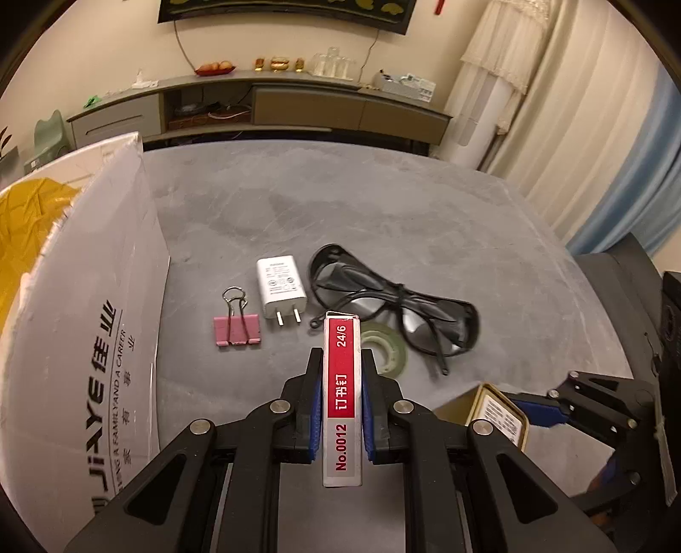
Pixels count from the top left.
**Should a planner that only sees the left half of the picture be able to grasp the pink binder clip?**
yes

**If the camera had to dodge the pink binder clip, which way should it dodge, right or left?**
right

